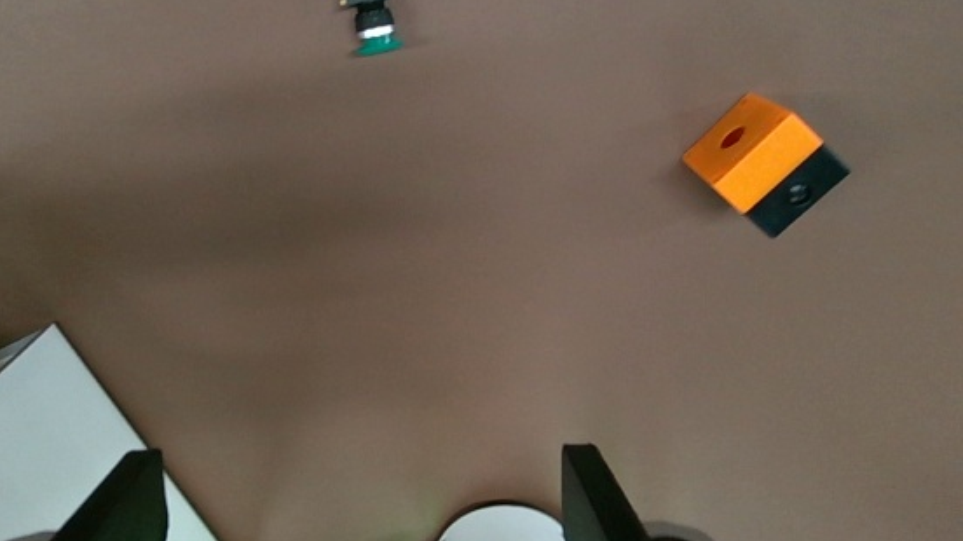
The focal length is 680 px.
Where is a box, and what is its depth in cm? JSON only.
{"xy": [763, 161], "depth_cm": 47.2}
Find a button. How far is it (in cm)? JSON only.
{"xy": [367, 0], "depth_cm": 49.4}
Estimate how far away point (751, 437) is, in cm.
64.4
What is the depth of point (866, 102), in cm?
52.5
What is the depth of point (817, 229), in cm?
56.5
